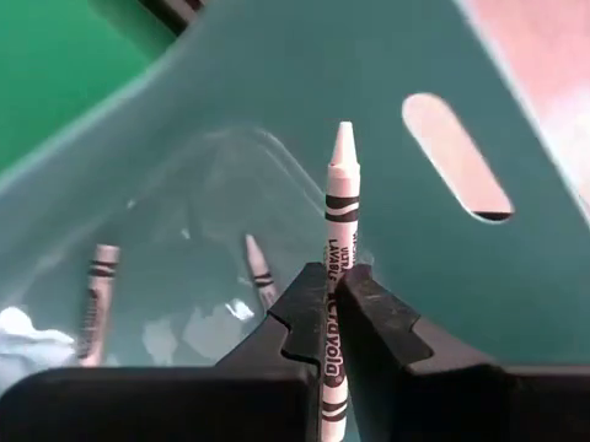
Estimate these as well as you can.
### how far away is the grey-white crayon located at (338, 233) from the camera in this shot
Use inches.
4 inches

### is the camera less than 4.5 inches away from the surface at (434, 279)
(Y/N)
N

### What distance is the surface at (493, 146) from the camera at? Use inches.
5 inches

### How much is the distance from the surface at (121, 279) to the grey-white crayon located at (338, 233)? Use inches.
5 inches

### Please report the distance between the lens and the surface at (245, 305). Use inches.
8 inches

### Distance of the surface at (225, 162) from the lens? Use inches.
8 inches

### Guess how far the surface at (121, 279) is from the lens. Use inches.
7 inches

